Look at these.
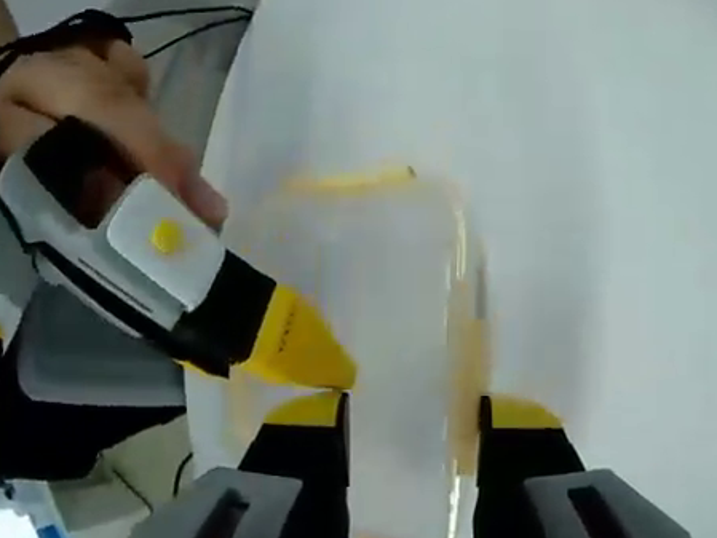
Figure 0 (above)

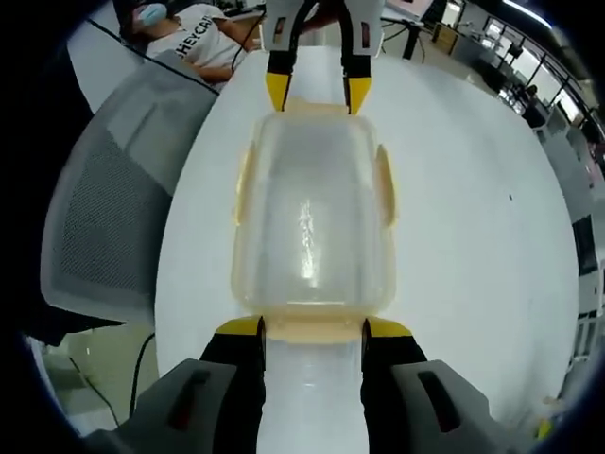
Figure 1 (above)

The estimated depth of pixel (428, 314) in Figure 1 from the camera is 0.19 meters.
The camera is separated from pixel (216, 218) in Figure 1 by 0.23 meters.
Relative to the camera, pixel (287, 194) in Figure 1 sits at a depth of 0.20 meters.
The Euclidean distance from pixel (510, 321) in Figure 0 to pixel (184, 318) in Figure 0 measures 0.16 meters.
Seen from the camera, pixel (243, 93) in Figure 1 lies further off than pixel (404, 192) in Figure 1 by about 0.08 meters.
